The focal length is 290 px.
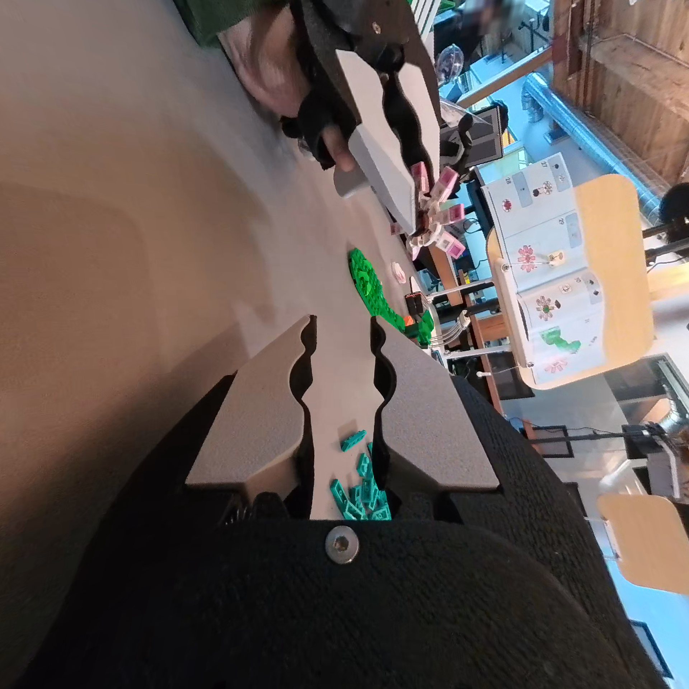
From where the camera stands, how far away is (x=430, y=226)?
172mm

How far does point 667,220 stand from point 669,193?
15.6 centimetres

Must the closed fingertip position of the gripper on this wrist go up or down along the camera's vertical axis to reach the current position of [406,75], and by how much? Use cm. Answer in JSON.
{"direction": "up", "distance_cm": 14.9}

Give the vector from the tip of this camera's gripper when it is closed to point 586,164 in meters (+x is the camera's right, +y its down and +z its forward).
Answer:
(3.682, -2.724, 4.244)

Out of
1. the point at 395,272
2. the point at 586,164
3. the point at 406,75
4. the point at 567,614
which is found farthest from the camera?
the point at 586,164

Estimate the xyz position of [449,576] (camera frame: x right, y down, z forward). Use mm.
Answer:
(17, 37, 46)

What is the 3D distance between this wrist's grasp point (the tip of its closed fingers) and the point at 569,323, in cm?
53.4

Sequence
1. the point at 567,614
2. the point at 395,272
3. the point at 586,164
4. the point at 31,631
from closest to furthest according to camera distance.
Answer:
1. the point at 567,614
2. the point at 31,631
3. the point at 395,272
4. the point at 586,164

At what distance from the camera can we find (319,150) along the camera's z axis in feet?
0.623

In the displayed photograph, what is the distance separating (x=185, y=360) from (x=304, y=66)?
0.168 m

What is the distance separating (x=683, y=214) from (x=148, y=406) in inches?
100.85

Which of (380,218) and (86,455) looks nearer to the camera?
(86,455)

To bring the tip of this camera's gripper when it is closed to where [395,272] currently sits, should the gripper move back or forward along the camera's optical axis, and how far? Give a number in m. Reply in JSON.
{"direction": "forward", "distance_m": 0.328}

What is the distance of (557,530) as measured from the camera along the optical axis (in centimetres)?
5.5

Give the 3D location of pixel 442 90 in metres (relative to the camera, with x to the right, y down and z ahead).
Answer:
(1.192, -3.099, 3.524)

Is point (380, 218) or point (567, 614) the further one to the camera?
point (380, 218)

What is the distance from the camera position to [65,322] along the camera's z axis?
0.088 meters

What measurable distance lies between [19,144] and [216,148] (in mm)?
101

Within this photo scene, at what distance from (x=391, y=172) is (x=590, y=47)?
6.731 meters

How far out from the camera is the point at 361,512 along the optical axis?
0.628ft

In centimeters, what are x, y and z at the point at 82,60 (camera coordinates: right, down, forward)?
(-10.3, -11.2, 11.4)

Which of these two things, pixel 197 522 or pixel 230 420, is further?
pixel 230 420

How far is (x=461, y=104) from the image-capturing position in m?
4.908

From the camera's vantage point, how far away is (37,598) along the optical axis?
0.230ft

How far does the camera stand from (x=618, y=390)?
11.073 ft

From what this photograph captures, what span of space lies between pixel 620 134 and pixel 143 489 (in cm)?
692.0

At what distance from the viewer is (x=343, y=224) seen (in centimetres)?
33.3
